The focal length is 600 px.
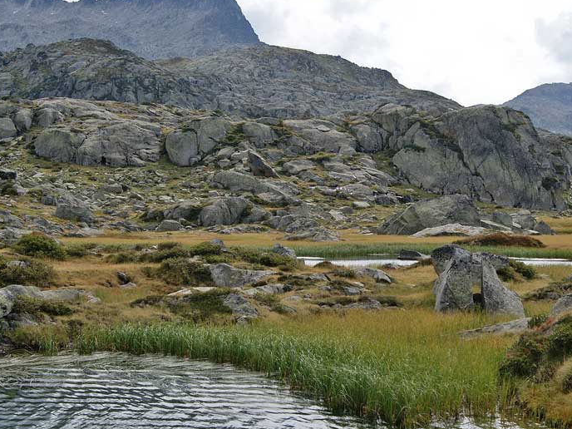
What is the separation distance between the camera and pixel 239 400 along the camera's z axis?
65.9 ft

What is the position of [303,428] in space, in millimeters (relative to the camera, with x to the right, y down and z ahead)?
(493, 6177, 17125)

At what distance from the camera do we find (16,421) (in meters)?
18.3

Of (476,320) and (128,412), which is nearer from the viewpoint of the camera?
(128,412)

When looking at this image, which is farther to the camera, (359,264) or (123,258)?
(359,264)

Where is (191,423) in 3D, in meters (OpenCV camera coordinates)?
(-2.72, 6.12, 17.80)

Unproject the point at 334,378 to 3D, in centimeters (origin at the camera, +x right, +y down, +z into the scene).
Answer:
(161, 546, 1970)

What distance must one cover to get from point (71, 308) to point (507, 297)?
24236 millimetres

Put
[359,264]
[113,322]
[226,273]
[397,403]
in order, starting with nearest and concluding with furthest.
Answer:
[397,403] < [113,322] < [226,273] < [359,264]

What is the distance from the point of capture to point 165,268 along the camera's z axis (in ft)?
154

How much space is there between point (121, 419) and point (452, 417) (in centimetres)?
979

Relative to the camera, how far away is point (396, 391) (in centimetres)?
1779

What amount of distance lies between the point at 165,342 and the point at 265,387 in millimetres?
7946

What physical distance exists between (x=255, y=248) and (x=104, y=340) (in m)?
36.7

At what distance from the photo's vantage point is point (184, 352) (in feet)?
90.0

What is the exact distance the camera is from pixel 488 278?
34.9 m

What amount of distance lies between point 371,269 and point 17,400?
35643mm

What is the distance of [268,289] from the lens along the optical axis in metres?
42.0

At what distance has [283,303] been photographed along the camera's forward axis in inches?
1480

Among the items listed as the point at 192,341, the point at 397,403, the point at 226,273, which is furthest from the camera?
the point at 226,273

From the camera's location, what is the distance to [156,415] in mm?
18566

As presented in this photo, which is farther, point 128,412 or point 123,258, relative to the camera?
point 123,258

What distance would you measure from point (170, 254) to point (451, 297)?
25232 millimetres
